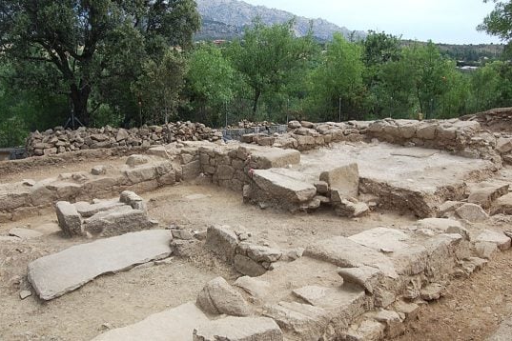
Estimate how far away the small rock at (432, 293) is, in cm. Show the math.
Edges: (423, 299), (444, 285)
Physical size ≈ 24.9 cm
Apparent size = √((444 − 423)² + (299 − 285)²) = 25 px
Focal length ≈ 450 px
Depth = focal length × physical size / apparent size = 450 × 24.9 / 25 = 448.2 cm
